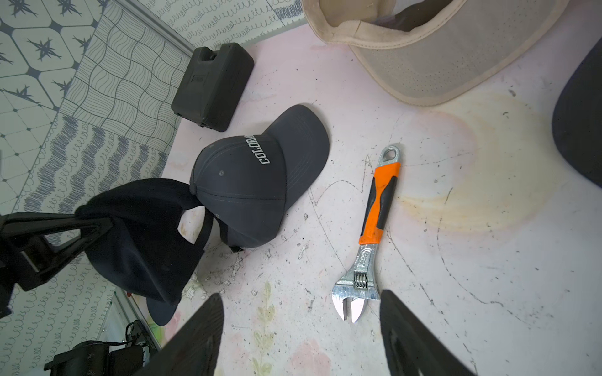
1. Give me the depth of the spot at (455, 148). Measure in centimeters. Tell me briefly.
The depth of the spot at (455, 148) is 23.4 cm.
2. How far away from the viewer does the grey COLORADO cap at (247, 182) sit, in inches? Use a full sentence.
Looking through the camera, the grey COLORADO cap at (247, 182) is about 11.7 in away.
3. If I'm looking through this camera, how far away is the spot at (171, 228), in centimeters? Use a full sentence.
The spot at (171, 228) has a depth from the camera of 30.7 cm.
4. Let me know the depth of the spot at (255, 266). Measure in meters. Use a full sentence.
The camera sees the spot at (255, 266) at a depth of 0.358 m.
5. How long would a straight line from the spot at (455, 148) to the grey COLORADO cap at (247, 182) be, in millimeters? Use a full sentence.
The segment joining the spot at (455, 148) and the grey COLORADO cap at (247, 182) has a length of 257 mm.
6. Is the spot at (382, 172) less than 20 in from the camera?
yes
